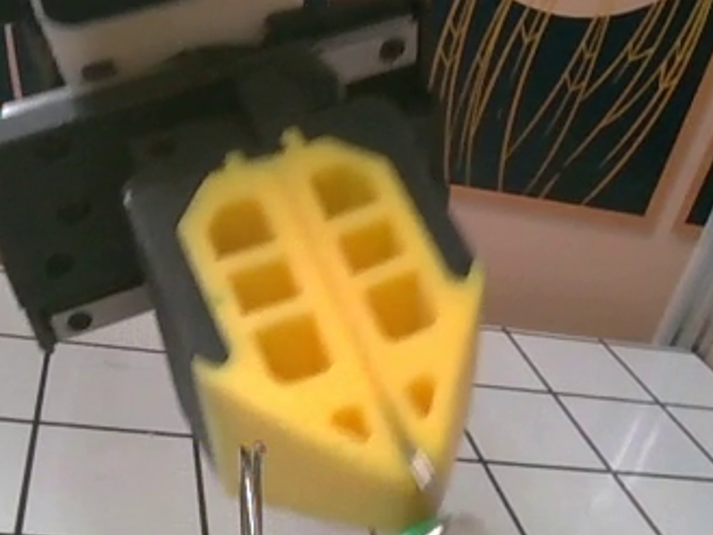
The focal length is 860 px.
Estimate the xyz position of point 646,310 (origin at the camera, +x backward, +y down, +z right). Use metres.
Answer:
(-0.915, 0.045, 0.292)

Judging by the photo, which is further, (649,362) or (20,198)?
(649,362)

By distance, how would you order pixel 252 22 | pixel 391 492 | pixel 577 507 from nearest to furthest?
pixel 391 492 → pixel 252 22 → pixel 577 507

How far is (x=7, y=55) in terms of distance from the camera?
65.7cm

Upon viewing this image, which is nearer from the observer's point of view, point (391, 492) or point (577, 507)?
point (391, 492)

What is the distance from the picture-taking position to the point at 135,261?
178mm

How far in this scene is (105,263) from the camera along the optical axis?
17.4cm

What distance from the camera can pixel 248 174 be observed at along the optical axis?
0.15 metres

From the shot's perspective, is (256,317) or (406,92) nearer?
(256,317)

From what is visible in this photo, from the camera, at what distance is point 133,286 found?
0.18 meters

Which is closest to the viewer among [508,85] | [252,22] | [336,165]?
[336,165]

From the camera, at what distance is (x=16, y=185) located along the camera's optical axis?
5.90 inches

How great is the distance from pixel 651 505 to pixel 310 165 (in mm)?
533

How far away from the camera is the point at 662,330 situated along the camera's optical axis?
3.037 feet

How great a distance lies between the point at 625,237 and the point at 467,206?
16.8 cm

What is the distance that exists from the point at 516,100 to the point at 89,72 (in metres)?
0.66

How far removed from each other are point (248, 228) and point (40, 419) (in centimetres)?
41.8

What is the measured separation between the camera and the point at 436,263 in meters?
0.14

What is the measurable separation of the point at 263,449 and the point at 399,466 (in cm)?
2.1

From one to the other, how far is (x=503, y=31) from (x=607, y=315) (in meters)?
0.32

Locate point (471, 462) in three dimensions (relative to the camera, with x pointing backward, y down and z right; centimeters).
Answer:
(-59.6, 13.3, 7.7)

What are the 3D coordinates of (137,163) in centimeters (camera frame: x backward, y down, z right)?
(-15.0, -1.9, -3.9)

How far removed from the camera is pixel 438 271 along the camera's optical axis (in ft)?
0.46
